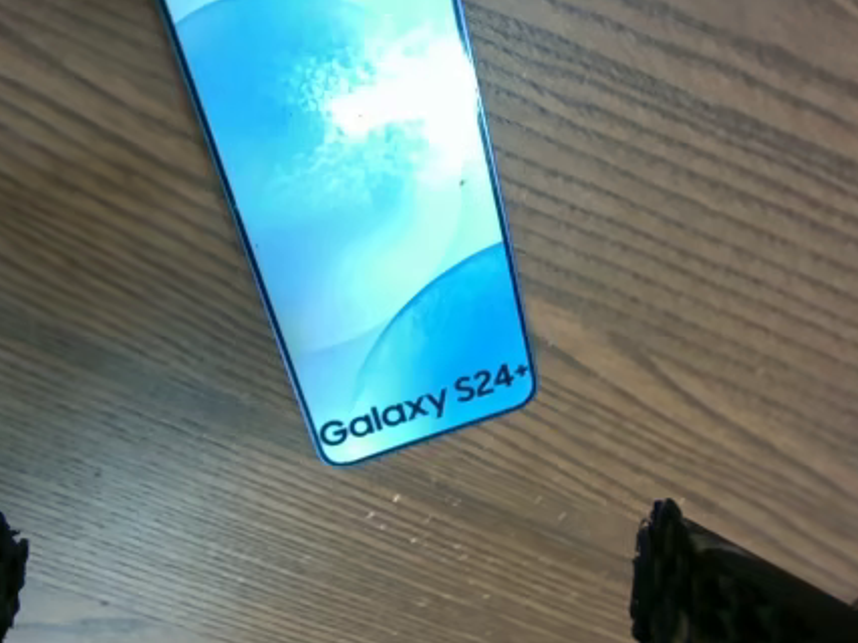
For the arm to point straight at the phone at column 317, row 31, its up/down shift in the gripper's own frame is six centimetres up.
The forward distance from the fingertips along the approach axis to the phone is twelve centimetres.
